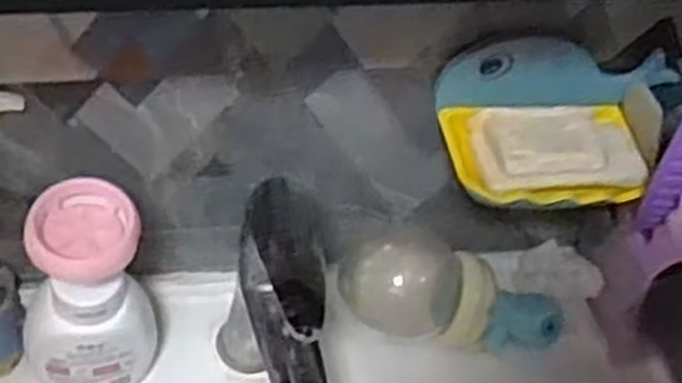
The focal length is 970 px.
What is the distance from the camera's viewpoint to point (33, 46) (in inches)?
21.01

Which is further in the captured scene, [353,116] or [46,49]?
[353,116]

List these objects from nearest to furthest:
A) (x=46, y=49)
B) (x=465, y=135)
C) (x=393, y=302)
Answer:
1. (x=46, y=49)
2. (x=465, y=135)
3. (x=393, y=302)

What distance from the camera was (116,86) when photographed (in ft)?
1.862

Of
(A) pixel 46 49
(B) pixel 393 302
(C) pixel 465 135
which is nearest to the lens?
(A) pixel 46 49

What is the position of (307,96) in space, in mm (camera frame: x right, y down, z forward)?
(-21, -60, 609)

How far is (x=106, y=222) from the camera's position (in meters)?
0.557

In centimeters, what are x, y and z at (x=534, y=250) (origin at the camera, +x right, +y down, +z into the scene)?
(14.3, 4.3, 75.0)

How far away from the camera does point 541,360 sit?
2.330ft

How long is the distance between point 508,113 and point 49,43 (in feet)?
0.928

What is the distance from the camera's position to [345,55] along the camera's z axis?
0.587m

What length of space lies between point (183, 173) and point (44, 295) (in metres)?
0.117

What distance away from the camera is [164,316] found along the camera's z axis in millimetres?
709

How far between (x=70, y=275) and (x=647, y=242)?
356 mm

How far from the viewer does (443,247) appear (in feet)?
2.323

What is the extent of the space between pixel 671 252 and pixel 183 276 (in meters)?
0.339

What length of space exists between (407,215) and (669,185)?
0.188 m

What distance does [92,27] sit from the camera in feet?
1.750

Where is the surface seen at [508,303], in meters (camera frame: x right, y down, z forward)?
(0.118, 0.079, 0.714)

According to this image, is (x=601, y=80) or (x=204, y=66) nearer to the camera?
(x=204, y=66)

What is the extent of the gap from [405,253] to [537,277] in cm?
10.7

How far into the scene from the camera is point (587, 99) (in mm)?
640
